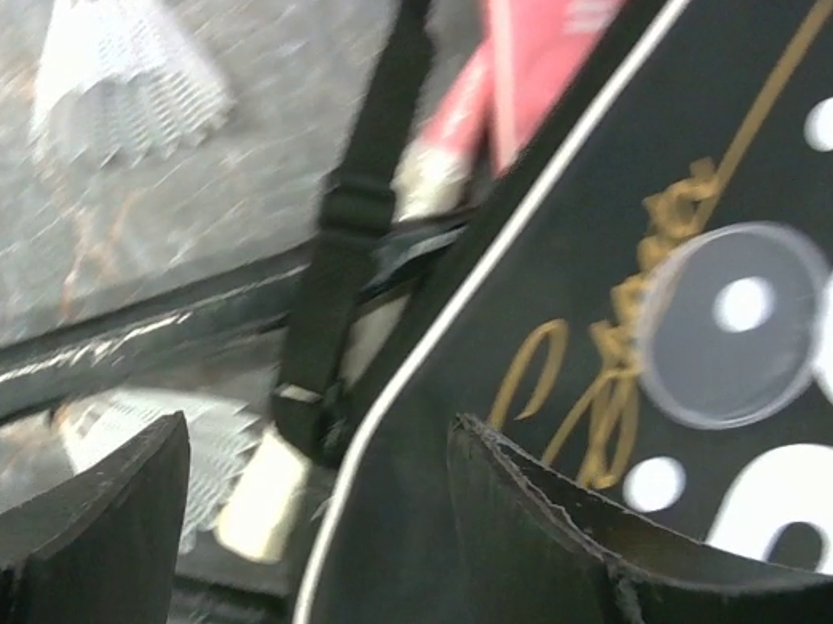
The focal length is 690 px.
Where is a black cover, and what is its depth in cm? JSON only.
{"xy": [800, 101], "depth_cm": 21.1}
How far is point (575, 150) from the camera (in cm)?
20.1
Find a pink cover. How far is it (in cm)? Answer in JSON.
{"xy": [551, 3], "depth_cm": 21.6}
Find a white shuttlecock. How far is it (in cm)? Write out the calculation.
Position in the image: (133, 101)
Opposite edges: (40, 65), (214, 65)
Apparent size = 214 - 40 = 174 px
Actual size ≈ 5.4 cm
Depth = focal length · actual size / apparent size = 690 · 5.4 / 174 = 21.4 cm
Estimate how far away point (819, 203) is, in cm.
21.9
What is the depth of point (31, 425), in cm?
27.1
